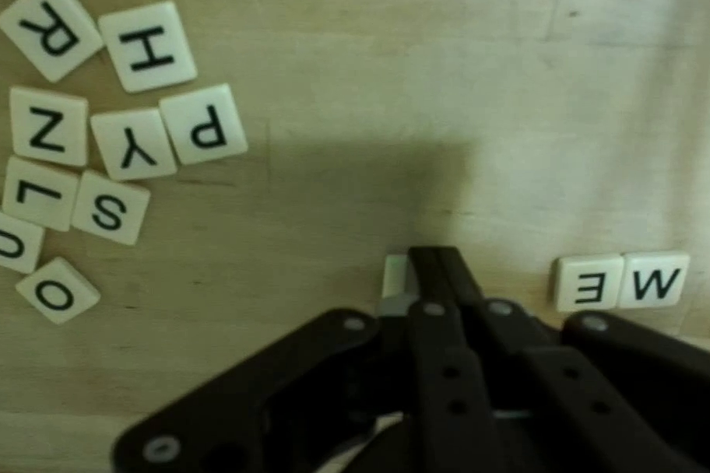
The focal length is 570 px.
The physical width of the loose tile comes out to 1.9cm.
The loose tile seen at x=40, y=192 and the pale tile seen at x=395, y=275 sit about 10.5cm from each other.
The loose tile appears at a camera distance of 15.8cm.
